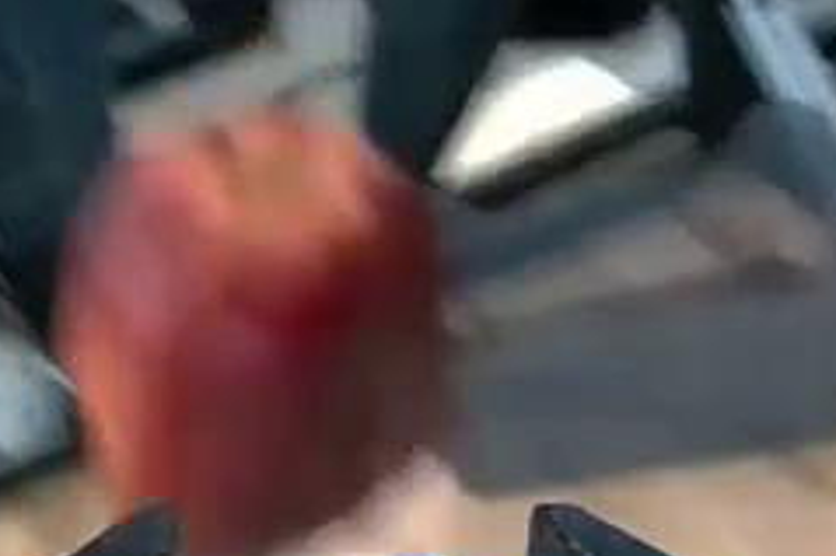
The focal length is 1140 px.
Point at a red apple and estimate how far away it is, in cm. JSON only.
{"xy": [250, 284], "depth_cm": 15.1}
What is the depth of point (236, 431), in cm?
15.7
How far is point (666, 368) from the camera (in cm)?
43.6
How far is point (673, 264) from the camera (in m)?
0.54
